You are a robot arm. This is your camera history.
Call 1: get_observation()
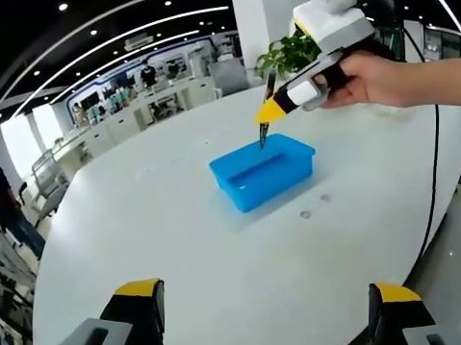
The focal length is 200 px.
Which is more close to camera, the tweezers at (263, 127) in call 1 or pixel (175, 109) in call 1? the tweezers at (263, 127) in call 1
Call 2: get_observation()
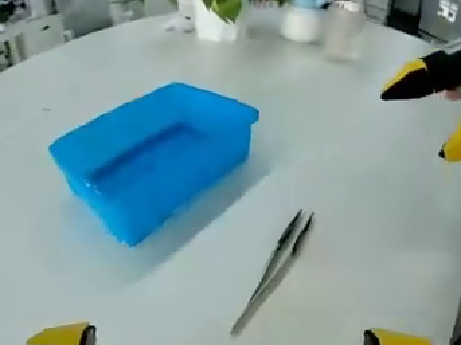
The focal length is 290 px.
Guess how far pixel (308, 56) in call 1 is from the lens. 537 mm
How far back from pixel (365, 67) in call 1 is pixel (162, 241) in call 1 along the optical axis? 177 mm
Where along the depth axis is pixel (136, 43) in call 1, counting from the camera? 3807 mm
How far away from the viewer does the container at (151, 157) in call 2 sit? 295 mm
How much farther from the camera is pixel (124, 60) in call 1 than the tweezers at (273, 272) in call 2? 3928 mm
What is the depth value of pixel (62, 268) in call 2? 191 mm
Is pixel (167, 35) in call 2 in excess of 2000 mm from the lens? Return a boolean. false
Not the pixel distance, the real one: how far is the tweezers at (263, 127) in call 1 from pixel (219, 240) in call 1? 180 mm
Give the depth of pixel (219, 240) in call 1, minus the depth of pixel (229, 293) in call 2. 115 mm
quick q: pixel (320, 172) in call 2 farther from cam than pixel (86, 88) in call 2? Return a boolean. false
